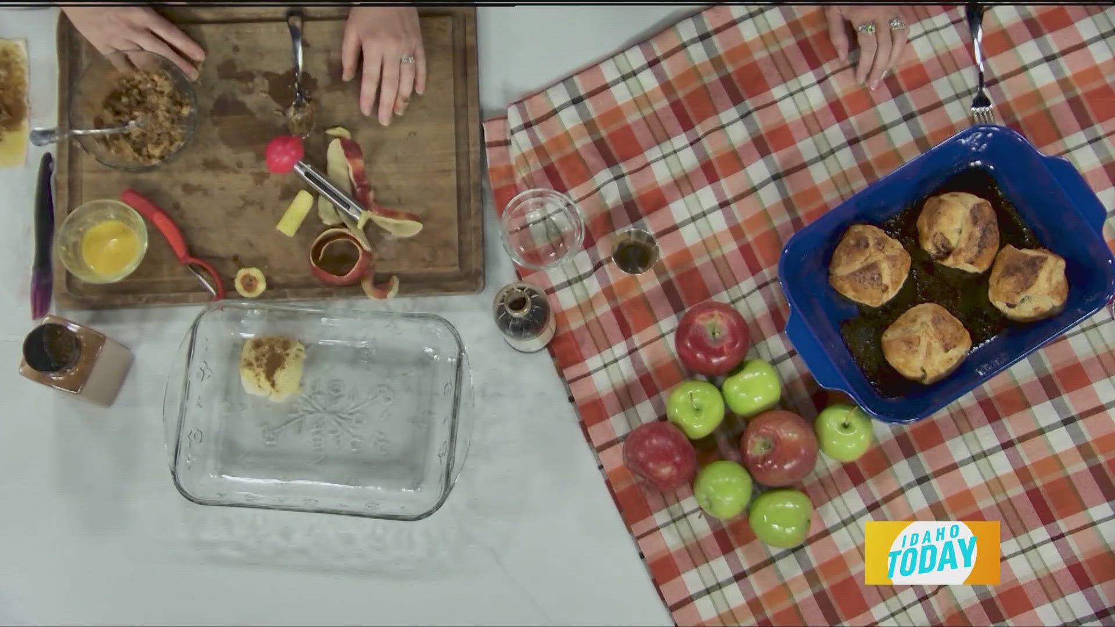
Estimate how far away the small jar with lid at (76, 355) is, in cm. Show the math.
Edge pixels: (24, 340), (126, 378)
Physical size ≈ 16.5 cm
Apparent size = √((126 − 24)² + (378 − 340)²) = 109 px
Focal length ≈ 700 px
Depth = focal length × physical size ÷ apparent size = 700 × 16.5 ÷ 109 = 106.0 cm
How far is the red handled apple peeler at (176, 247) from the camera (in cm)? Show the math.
Edge pixels: (127, 189), (224, 293)
Physical size ≈ 22.4 cm
Apparent size = √((224 − 127)² + (293 − 189)²) = 142 px
Depth = focal length × physical size ÷ apparent size = 700 × 22.4 ÷ 142 = 110.4 cm
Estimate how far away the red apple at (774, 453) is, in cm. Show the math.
Edge pixels: (739, 448), (819, 448)
Physical size ≈ 11.8 cm
Apparent size = 819 − 739 = 80 px
Depth = focal length × physical size ÷ apparent size = 700 × 11.8 ÷ 80 = 103.2 cm
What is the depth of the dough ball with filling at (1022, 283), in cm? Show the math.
Edge pixels: (988, 283), (1067, 283)
Physical size ≈ 11.9 cm
Apparent size = 1067 − 988 = 79 px
Depth = focal length × physical size ÷ apparent size = 700 × 11.9 ÷ 79 = 105.4 cm
